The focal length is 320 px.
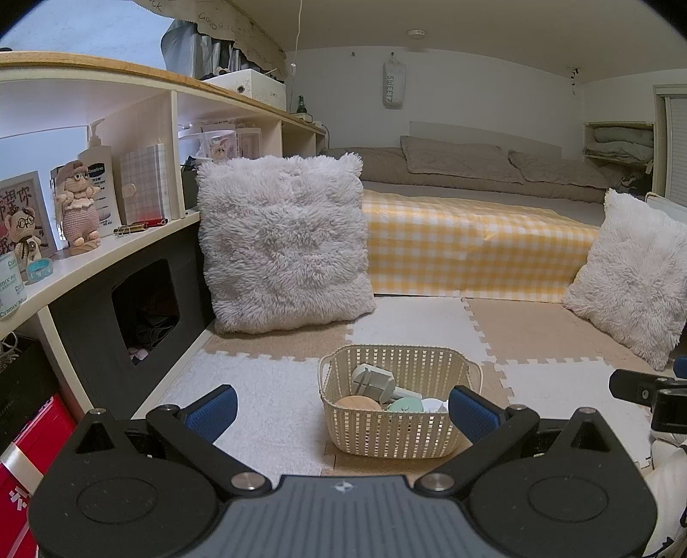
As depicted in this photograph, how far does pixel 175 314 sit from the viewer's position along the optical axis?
1.937ft

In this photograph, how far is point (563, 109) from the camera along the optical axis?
5.065 ft

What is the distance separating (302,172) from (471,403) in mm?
609

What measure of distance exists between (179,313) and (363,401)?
408 millimetres

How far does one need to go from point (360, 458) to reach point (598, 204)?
225.1 centimetres

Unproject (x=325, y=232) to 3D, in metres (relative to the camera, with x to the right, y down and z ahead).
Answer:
(-0.032, -0.160, 0.627)

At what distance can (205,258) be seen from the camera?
0.613 m

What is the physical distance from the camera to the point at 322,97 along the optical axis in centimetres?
179.1

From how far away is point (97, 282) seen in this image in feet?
1.175

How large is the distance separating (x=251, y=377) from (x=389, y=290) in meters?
0.432

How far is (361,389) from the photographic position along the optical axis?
0.456 metres

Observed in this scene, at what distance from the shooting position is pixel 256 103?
782 mm

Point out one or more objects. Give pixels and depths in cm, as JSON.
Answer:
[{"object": "cream plastic basket", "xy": [369, 437], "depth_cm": 35.9}, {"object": "fluffy white pillow", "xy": [283, 244], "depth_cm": 60.4}]

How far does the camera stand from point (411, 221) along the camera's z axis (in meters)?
0.720

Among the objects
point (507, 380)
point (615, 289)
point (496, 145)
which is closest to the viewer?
point (507, 380)

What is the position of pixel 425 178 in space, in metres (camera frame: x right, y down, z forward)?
(0.469, -0.751, 1.643)

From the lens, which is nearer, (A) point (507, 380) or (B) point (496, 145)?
(A) point (507, 380)

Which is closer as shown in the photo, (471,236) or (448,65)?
(471,236)
